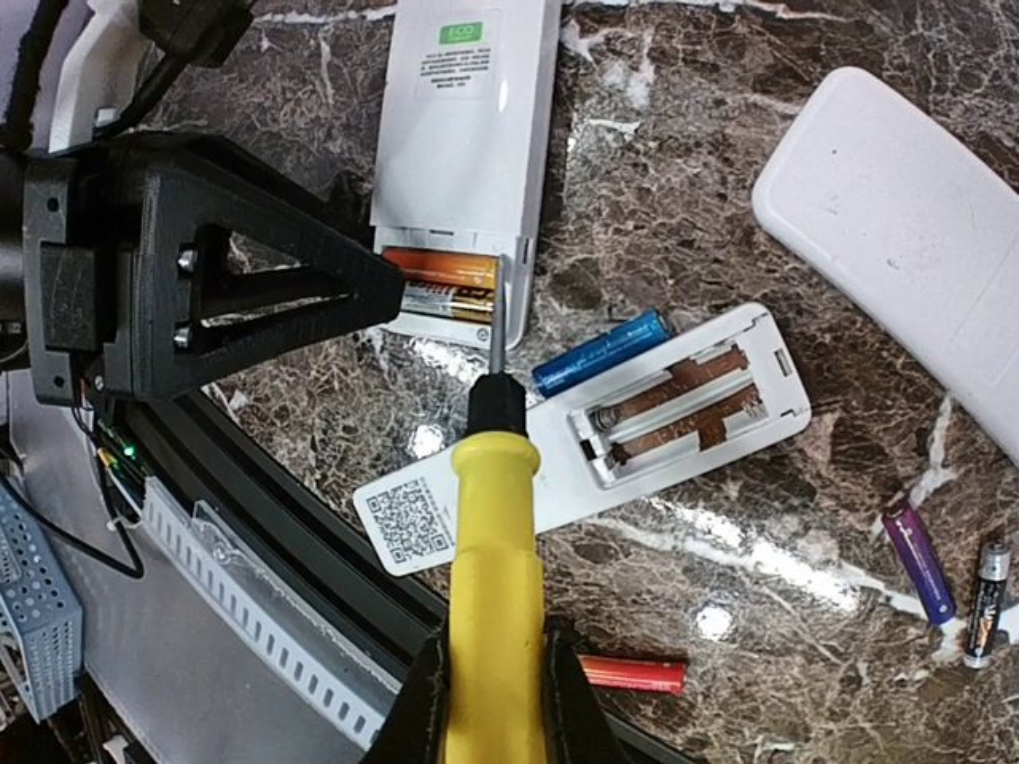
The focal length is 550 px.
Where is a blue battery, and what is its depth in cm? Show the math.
Pixel: (597, 349)
Edge pixels: (536, 386), (662, 323)
Apparent span = √((662 - 536)² + (386 - 323)²) = 141 px
Physical span ≈ 4.2 cm
Distance from the camera = focal length · physical span / apparent span = 550 · 4.2 / 141 = 16.4 cm
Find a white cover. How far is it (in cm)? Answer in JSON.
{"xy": [916, 225], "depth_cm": 10.3}
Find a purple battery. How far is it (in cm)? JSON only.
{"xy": [922, 561], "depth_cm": 11.7}
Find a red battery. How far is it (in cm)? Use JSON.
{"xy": [629, 674], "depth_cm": 16.2}
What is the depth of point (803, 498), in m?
0.141
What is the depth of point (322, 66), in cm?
19.5
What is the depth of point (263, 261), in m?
0.221
